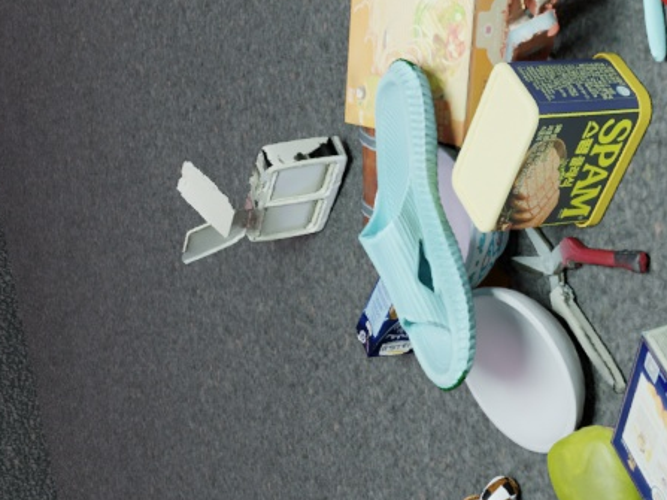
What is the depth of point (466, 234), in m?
1.16
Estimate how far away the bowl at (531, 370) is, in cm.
114.8
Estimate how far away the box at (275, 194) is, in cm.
147.4
